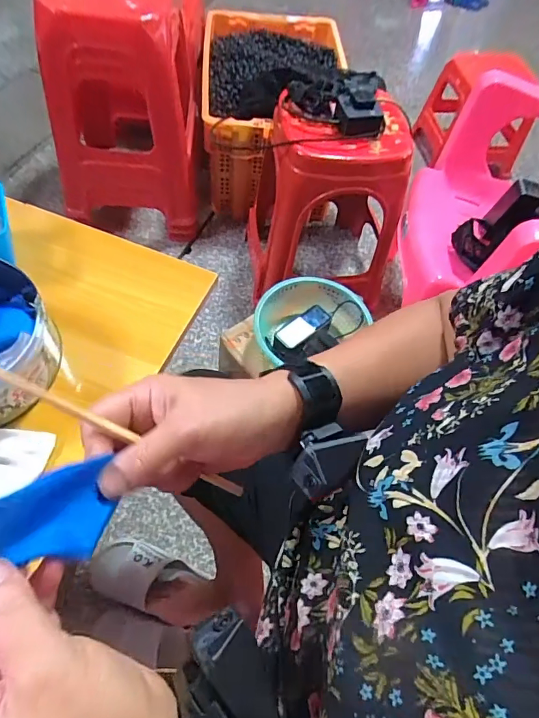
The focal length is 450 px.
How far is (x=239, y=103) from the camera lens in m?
1.117

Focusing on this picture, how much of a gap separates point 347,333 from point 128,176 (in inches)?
26.21

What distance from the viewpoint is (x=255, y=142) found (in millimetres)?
1136

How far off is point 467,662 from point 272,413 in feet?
0.543

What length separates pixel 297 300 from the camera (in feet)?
3.165

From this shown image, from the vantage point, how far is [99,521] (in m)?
0.241

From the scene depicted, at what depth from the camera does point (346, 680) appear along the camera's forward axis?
0.202 meters

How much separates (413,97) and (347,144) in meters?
1.097

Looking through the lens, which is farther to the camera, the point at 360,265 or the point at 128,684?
the point at 360,265

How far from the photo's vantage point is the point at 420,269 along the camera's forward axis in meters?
1.009

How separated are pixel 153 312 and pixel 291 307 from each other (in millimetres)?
462

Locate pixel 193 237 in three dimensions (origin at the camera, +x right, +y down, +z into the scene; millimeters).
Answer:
(-208, -331, 1235)

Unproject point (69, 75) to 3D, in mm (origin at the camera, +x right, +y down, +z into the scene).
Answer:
(-421, -594, 962)

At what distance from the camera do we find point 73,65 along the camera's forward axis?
3.109 feet

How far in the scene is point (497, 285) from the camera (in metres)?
0.328

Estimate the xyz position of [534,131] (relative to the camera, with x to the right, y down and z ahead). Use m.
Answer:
(0.838, -0.716, 1.454)

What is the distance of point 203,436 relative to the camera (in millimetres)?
263

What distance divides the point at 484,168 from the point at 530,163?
2.196ft

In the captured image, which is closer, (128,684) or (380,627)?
(128,684)

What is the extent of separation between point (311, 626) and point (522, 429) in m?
0.187

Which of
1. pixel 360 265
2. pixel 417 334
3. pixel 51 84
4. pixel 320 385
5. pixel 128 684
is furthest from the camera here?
pixel 360 265

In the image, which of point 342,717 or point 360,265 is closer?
point 342,717

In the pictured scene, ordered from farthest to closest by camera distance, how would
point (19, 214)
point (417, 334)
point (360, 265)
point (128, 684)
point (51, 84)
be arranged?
point (360, 265)
point (51, 84)
point (19, 214)
point (417, 334)
point (128, 684)
